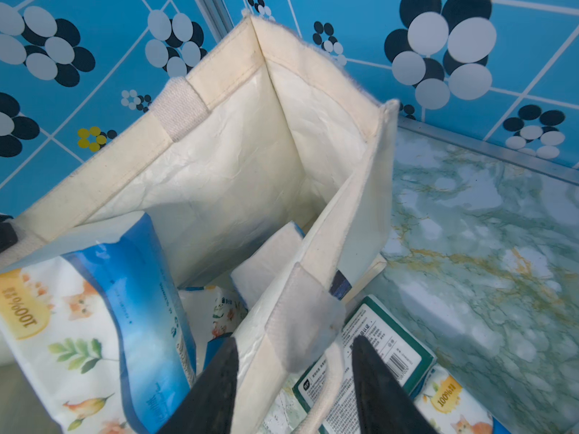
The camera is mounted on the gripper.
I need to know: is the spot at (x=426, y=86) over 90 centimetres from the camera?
no
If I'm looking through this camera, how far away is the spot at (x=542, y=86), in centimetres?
around 31.0 centimetres
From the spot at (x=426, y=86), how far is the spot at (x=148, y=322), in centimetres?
around 48.2 centimetres
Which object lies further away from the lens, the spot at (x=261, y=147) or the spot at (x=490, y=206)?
the spot at (x=490, y=206)
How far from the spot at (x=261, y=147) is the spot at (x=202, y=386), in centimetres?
around 20.7 centimetres
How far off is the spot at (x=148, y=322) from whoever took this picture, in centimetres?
around 15.5 centimetres
